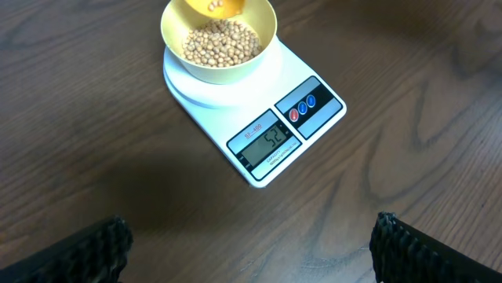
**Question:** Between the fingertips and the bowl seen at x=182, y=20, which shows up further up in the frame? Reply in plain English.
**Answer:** The bowl seen at x=182, y=20 is further up in the frame.

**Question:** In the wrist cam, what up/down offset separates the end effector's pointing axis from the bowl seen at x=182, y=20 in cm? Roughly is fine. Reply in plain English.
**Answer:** Moving 7 cm up aligns it.

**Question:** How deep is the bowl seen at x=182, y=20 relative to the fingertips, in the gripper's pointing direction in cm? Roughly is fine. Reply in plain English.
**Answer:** 24 cm ahead.

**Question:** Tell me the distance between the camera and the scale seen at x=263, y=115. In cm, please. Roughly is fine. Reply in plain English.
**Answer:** Close to 29 cm.

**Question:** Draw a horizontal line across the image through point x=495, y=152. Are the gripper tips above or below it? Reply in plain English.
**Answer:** In the image, the gripper tips are below point x=495, y=152.

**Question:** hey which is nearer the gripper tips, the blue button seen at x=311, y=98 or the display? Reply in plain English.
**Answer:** The nearer one: the display.

